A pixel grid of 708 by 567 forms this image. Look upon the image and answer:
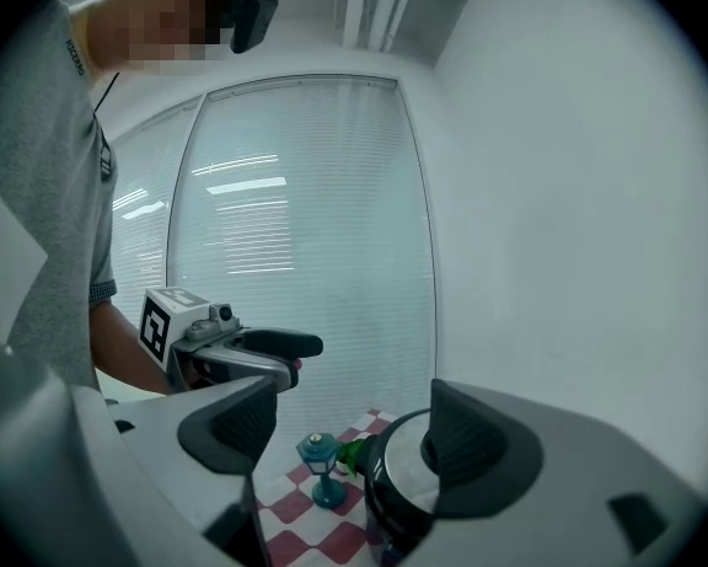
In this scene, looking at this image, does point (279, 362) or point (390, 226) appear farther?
point (390, 226)

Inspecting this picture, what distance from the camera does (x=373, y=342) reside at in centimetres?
65.0

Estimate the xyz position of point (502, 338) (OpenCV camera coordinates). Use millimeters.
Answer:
(498, 180, 516)

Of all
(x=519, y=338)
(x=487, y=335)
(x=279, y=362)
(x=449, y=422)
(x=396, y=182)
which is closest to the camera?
(x=449, y=422)

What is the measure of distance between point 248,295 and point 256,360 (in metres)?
0.569

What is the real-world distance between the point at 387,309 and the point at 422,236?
1.013ft

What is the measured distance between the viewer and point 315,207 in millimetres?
652

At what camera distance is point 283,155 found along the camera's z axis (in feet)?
2.132

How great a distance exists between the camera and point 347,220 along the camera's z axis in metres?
0.662

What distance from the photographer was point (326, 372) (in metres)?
0.625

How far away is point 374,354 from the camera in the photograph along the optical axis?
64.8 cm

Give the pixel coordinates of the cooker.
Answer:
(401,503)

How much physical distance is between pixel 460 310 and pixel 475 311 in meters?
0.058

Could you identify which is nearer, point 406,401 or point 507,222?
point 507,222

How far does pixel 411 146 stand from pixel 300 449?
106.6 cm

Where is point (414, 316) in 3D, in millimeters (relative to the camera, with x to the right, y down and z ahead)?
(227, 123, 671)

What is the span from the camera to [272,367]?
124 mm

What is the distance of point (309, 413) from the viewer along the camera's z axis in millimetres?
605
